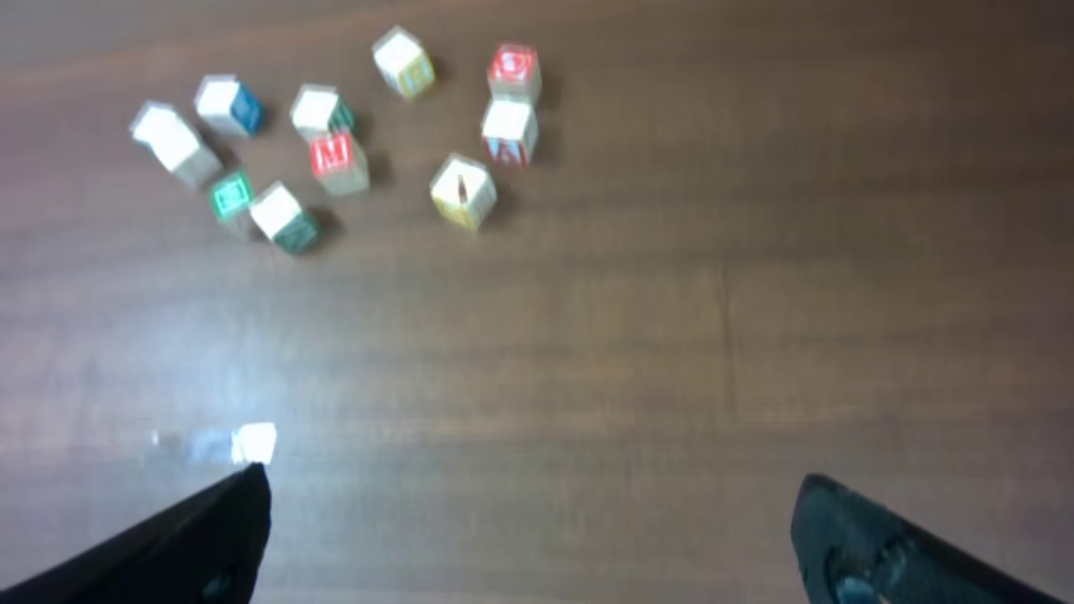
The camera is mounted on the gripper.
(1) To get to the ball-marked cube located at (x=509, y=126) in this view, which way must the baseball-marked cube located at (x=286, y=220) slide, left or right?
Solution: right
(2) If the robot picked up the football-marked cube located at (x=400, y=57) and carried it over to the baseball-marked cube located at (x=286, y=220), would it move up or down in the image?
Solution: down
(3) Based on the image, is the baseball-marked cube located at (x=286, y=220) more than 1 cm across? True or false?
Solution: true
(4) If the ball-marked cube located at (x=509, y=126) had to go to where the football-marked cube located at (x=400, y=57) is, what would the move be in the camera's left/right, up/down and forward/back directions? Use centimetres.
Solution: left 8.5, up 6.6, forward 4.1
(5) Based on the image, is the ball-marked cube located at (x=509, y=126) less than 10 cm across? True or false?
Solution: true
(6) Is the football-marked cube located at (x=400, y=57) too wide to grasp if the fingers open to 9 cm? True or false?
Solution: false
